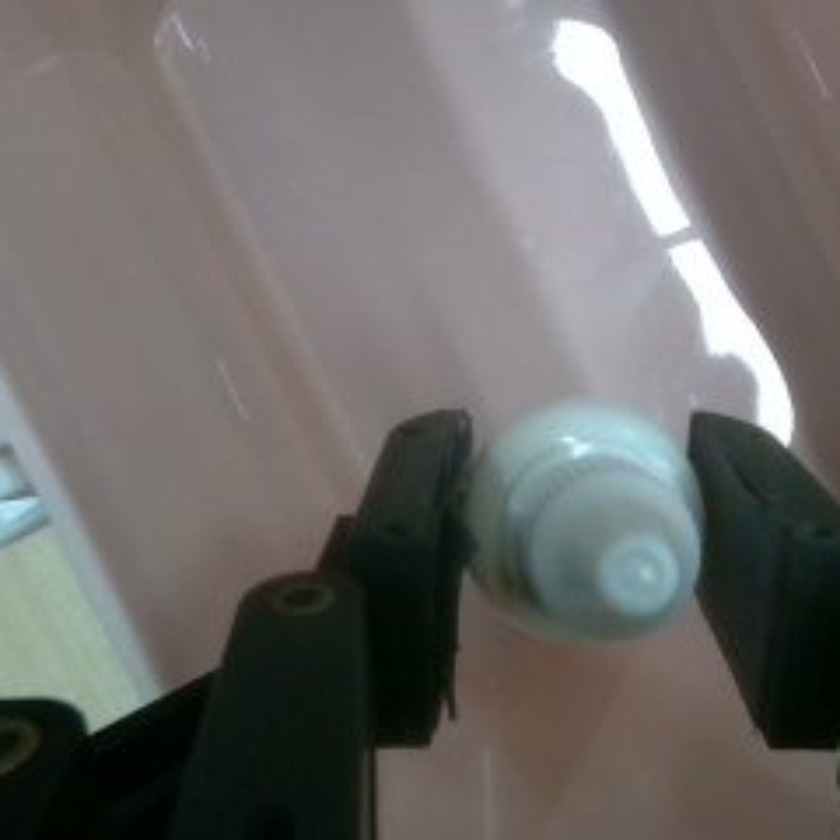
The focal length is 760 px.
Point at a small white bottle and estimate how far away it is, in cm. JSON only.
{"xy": [582, 512], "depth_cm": 8.0}
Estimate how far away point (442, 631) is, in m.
0.079
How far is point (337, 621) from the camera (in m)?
0.066
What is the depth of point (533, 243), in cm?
20.9
